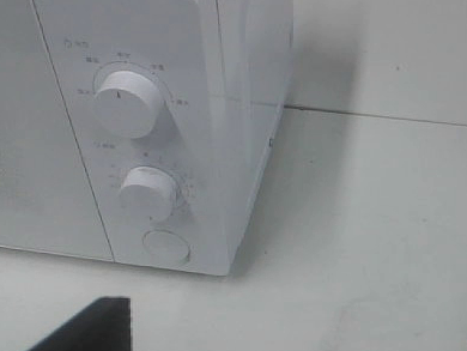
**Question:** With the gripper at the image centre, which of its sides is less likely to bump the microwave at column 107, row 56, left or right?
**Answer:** Right

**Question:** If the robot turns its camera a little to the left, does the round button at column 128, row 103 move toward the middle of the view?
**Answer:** Yes

